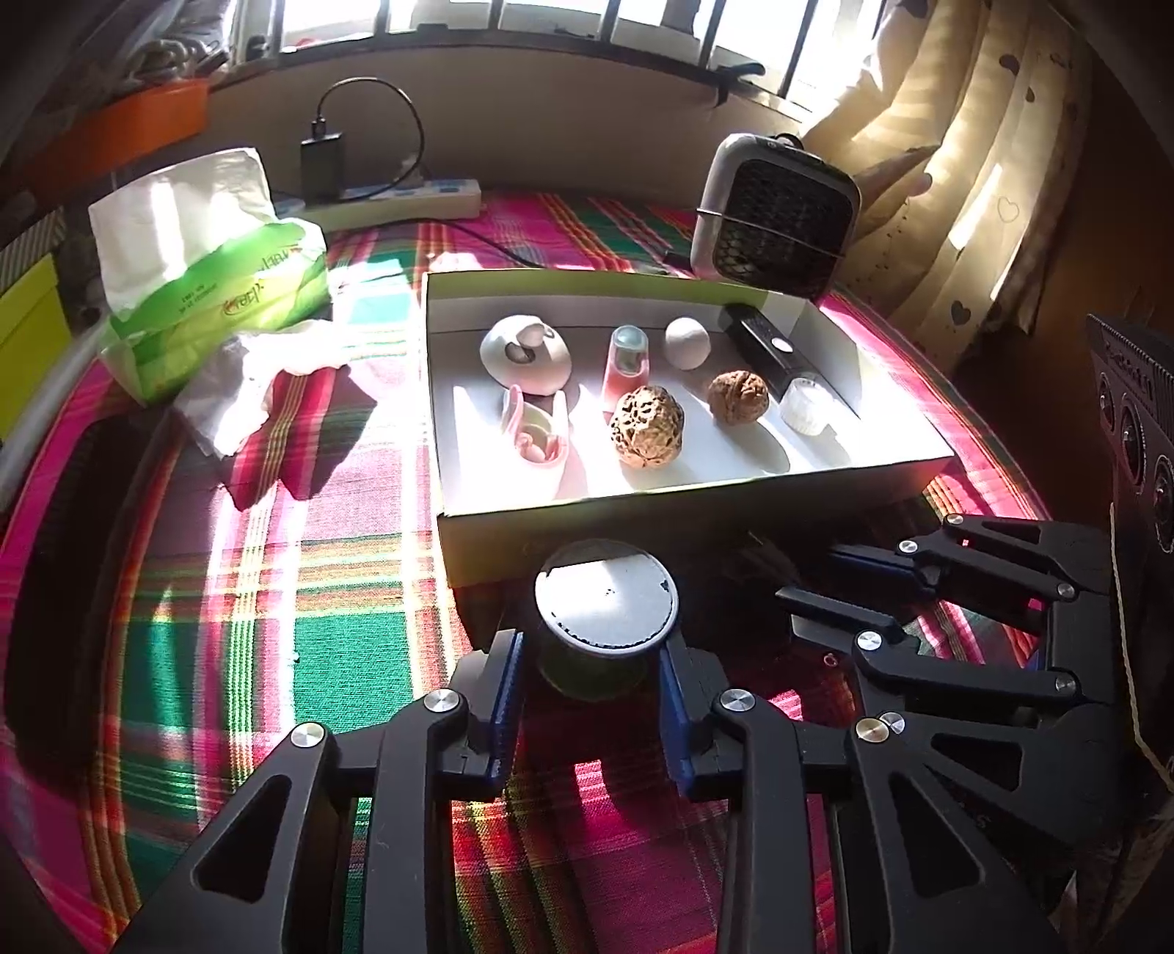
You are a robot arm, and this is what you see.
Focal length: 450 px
Q1. Which way does the white lid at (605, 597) need to move relative to the camera to reach the small heater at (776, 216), farther or closer?
A1. farther

Q2. Given a 0.7 inches finger opening, is the white lid narrow enough? (Y/N)
A2. N.

Q3. As seen in the frame, should the white lid be carried up or down to reach the small heater?
A3. up

